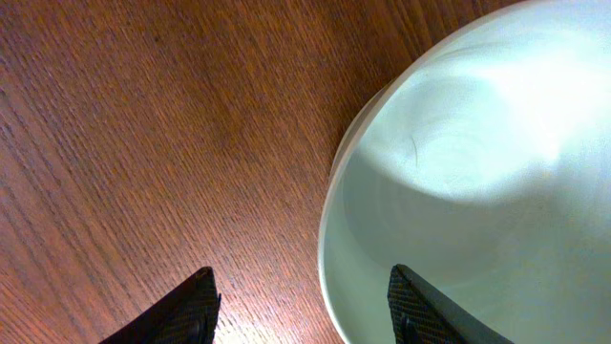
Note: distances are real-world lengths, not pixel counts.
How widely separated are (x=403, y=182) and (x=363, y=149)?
2.3 centimetres

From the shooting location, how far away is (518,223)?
0.141 meters

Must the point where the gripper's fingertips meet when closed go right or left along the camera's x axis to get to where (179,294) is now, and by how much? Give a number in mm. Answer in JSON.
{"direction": "left", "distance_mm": 30}

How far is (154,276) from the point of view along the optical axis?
130 millimetres

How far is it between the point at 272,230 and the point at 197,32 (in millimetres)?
80

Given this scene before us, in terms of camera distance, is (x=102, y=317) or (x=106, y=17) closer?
(x=106, y=17)

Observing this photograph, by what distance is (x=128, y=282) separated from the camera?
0.129m

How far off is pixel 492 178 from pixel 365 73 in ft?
0.239

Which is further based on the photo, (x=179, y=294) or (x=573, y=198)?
(x=573, y=198)

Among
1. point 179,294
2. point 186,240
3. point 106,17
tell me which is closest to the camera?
point 179,294

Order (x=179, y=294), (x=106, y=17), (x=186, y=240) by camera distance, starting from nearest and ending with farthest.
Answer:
(x=179, y=294), (x=106, y=17), (x=186, y=240)

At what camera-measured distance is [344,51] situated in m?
0.115

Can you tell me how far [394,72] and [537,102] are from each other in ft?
0.194

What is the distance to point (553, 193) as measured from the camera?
0.441ft

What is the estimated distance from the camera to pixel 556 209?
0.443ft

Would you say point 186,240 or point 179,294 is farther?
point 186,240

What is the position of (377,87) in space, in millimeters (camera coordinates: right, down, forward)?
(27, -33, 119)

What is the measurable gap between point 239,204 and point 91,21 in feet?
0.267

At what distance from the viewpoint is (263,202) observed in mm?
127

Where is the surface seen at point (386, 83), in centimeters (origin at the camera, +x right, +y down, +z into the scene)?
(3.0, -3.4, 11.9)

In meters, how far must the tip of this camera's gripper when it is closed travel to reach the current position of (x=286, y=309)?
0.056

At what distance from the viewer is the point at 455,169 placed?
13.1cm

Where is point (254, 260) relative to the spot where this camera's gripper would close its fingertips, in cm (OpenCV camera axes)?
(-2.2, 0.4, 3.8)

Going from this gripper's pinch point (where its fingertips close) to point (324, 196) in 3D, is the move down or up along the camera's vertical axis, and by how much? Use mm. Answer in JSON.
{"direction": "up", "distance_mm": 24}

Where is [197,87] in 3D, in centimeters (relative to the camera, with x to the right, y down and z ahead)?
(-4.0, -3.1, 11.2)

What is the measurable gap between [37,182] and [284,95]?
97 mm

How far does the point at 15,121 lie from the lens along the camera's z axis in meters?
0.108
